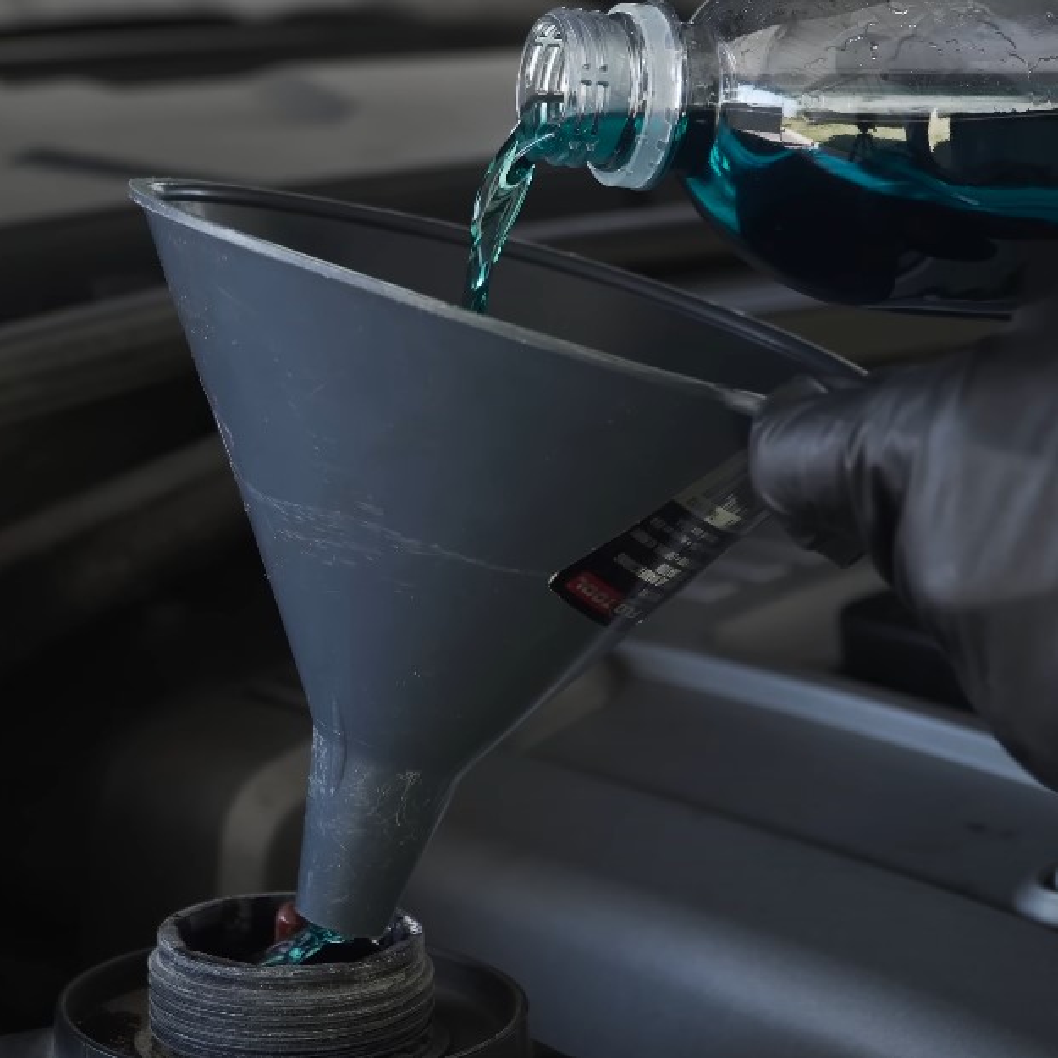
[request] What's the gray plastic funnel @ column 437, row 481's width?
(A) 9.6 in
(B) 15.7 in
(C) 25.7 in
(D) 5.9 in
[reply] (D)
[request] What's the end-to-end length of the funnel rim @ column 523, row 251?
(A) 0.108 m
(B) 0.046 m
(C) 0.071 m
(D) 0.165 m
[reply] (D)
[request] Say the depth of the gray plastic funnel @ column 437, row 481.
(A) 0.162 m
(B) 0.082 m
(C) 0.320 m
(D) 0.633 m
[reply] (D)
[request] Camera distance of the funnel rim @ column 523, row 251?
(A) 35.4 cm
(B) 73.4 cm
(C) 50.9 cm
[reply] (B)
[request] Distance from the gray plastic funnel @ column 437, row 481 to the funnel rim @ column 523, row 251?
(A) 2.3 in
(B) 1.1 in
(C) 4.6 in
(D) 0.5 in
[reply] (C)
